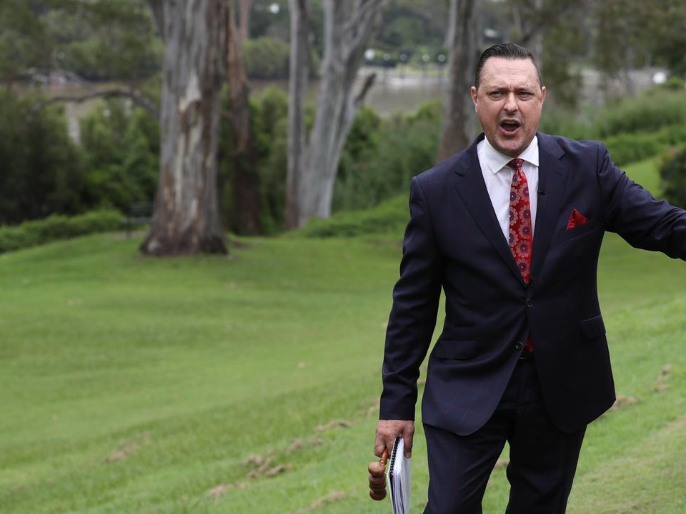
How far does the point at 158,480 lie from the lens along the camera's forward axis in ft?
26.4

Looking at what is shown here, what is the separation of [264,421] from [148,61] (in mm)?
27721

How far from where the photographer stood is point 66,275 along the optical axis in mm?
20321

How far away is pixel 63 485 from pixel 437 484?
545 centimetres

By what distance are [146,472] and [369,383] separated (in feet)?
8.62

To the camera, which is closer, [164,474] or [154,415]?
[164,474]

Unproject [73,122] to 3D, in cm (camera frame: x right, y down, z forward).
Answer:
(-1375, -689, 5893)

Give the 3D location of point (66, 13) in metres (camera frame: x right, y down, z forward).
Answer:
(-7.77, -6.83, 32.34)

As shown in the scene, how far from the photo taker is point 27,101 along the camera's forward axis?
3397cm

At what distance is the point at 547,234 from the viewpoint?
3527 millimetres

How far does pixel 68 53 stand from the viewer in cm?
3539

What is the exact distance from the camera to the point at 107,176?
41.0m

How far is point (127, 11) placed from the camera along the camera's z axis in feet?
108

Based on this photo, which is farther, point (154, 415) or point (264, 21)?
point (264, 21)

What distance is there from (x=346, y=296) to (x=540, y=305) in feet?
49.9

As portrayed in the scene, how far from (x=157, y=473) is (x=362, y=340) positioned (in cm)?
631

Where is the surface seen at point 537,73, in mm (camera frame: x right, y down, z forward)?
(605, -571, 3559)

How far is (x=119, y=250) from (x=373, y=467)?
1985cm

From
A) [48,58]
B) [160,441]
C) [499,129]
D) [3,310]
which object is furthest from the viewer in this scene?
[48,58]

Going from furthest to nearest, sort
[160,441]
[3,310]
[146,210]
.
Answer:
[146,210]
[3,310]
[160,441]

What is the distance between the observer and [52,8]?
30797 millimetres

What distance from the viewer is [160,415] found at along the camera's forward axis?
10792 millimetres

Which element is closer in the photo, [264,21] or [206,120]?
[206,120]
